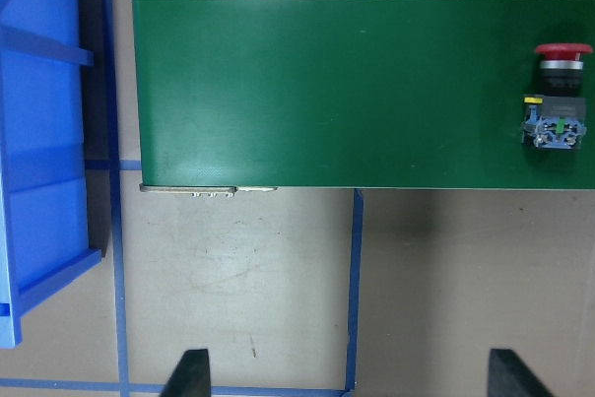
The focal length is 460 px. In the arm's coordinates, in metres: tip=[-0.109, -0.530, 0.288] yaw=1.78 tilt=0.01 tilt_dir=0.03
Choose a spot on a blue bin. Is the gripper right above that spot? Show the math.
Blue bin: pixel (44, 251)
Spot straight below the gripper: (333, 215)
Offset right in the picture: about -0.242 m
Offset up in the picture: about -0.011 m
Picture right, in the arm's axes = (cos(yaw), sin(yaw)) = (cos(1.78), sin(1.78)) = (-0.208, 0.978)
Picture up, in the arm's axes = (-sin(yaw), cos(yaw)) = (-0.978, -0.208)
Move = offset right * picture right + offset up * picture up = -0.242 * (-0.208, 0.978) + (-0.011) * (-0.978, -0.208) = (0.061, -0.234) m
New position = tip + move = (-0.109, -0.530) + (0.061, -0.234) = (-0.048, -0.764) m
Length of the move = sqrt(0.061^2 + (-0.234)^2) = 0.242 m
Lined up (within 0.02 m)? 0.242 >= 0.02, so no
